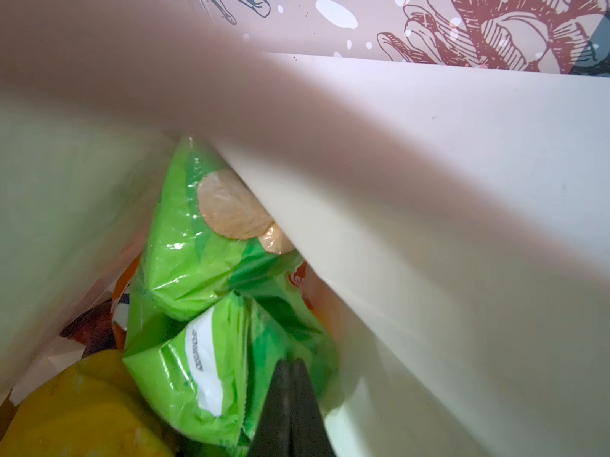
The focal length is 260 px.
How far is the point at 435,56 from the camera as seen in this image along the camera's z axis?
34.9 centimetres

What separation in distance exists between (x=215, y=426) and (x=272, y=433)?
85 millimetres

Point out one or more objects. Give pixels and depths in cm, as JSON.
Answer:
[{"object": "green packet", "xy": [203, 380], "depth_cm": 12.6}]

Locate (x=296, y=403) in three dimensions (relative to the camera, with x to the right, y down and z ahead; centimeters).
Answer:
(-0.3, 4.5, 7.2)

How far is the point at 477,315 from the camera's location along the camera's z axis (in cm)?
22.1

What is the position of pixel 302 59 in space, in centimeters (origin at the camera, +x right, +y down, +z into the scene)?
(-0.5, -25.9, 41.6)

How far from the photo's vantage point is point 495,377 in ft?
0.67

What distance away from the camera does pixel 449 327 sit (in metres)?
0.22

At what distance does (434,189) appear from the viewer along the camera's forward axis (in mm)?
274

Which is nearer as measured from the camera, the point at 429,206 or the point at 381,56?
the point at 429,206

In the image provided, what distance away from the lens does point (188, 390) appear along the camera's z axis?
0.421 ft

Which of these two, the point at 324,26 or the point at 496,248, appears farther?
the point at 324,26

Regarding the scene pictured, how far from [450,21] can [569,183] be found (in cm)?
21.4

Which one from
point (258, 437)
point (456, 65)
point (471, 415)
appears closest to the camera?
point (258, 437)

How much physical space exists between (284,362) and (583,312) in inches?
9.71

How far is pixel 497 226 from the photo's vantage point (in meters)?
0.24

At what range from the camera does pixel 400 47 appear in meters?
0.36

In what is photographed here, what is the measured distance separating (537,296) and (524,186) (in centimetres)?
9.8
